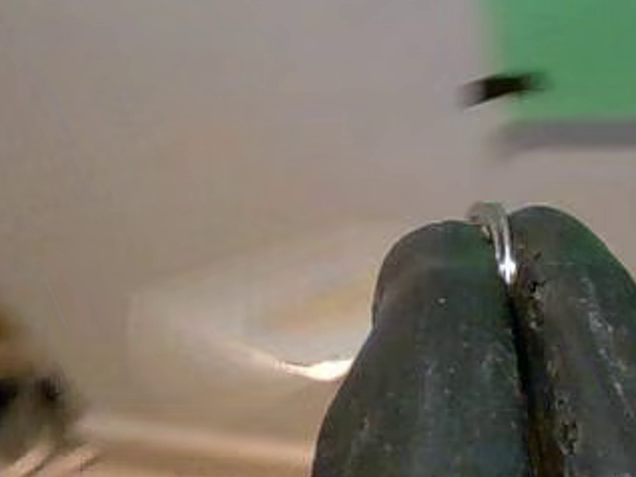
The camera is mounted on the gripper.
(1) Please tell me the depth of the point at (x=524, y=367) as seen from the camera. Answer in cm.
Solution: 6.6 centimeters.
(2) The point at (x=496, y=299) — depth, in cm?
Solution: 7.1 centimeters.
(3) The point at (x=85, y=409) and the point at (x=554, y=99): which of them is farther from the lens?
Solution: The point at (x=85, y=409).
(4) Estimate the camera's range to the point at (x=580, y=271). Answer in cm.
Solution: 7.0 centimeters.
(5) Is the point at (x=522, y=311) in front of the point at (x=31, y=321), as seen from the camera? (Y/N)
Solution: Y.
